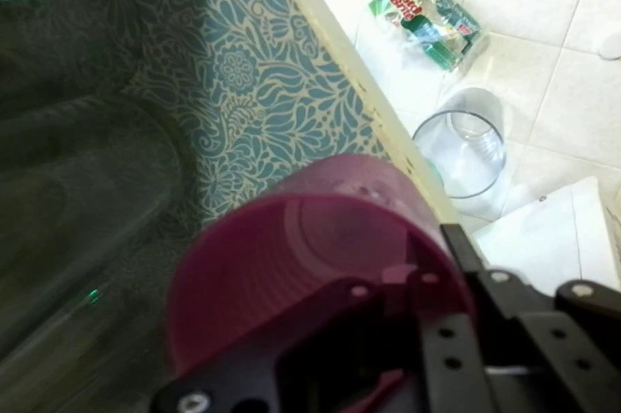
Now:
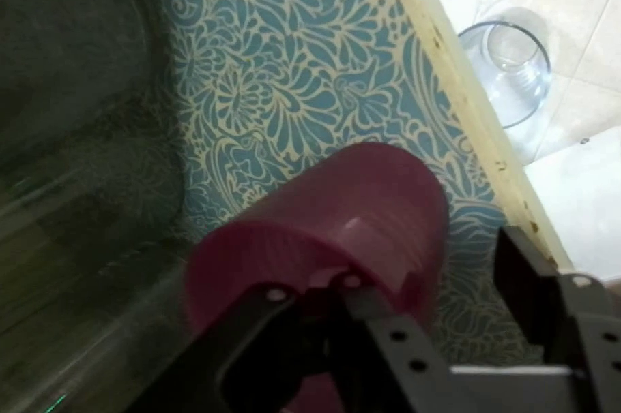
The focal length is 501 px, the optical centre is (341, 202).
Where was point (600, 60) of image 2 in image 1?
[548, 129]
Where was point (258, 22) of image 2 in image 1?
[269, 153]
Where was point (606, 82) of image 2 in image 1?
[555, 147]
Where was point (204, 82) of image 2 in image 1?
[224, 195]
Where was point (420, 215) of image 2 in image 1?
hidden
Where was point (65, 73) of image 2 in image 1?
[122, 204]
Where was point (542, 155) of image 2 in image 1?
[508, 211]
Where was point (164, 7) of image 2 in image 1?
[192, 142]
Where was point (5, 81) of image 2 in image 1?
[83, 220]
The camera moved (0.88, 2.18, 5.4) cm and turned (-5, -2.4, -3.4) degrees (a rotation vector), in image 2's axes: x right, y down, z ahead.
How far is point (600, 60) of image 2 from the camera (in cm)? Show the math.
Match in image 1: (548, 129)
Lens distortion: small
Corrected for the turn = (548, 129) rotated by (5, 2.4, 3.4) degrees = (582, 95)
Disparity in y = 95 - 60 = 35 px
Pixels from centre = 95 - 202 = -107 px
Depth = (focal length * move down - pixels from centre * move ahead) / disparity = (501 * 2.18 - (-107) * 5.4) / 35 = (1092.18 - (-577.8)) / 35 = 1669.98 / 35 = 47.7 cm
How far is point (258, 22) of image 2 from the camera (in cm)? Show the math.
Match in image 1: (269, 153)
Lens distortion: small
Corrected for the turn = (269, 153) rotated by (5, 2.4, 3.4) degrees = (294, 105)
Disparity in y = 105 - 22 = 83 px
Pixels from centre = 105 - 202 = -97 px
Depth = (focal length * move down - pixels from centre * move ahead) / disparity = (501 * 2.18 - (-97) * 5.4) / 83 = (1092.18 - (-523.8)) / 83 = 1615.98 / 83 = 19.5 cm
